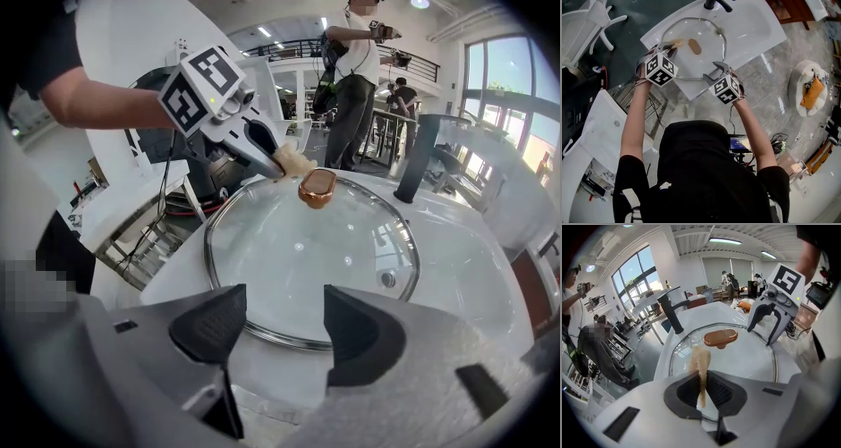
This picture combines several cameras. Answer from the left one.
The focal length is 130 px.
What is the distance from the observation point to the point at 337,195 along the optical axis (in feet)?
0.799

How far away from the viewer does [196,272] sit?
0.501 ft

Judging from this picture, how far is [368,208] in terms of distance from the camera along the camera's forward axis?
0.695ft

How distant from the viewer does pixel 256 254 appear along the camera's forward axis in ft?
0.576

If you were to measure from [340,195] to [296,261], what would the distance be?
0.526ft

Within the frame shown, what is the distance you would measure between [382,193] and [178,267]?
1.303 feet

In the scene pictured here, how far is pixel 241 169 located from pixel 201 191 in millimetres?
497

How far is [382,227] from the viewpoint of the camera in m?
0.155

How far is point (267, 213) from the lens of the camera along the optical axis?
0.746 ft

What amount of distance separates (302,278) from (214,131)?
0.639 ft

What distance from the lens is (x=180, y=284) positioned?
139 millimetres

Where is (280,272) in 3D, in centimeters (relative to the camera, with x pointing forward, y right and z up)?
(15.4, 0.0, -5.9)

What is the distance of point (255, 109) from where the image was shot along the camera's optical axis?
162 millimetres

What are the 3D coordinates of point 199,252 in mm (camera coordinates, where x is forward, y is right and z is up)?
(174, -114, -41)

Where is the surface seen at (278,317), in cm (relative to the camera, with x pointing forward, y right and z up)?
(11.5, -0.2, -9.1)

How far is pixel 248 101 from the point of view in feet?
0.440

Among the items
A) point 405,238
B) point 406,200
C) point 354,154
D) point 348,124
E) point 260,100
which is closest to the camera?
point 405,238

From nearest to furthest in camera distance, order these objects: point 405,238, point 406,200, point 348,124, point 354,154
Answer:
point 405,238 < point 406,200 < point 348,124 < point 354,154

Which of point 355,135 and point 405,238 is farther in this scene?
point 355,135

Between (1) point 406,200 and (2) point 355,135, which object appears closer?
(1) point 406,200

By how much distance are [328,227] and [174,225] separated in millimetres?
1199

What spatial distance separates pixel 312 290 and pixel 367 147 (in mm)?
2199
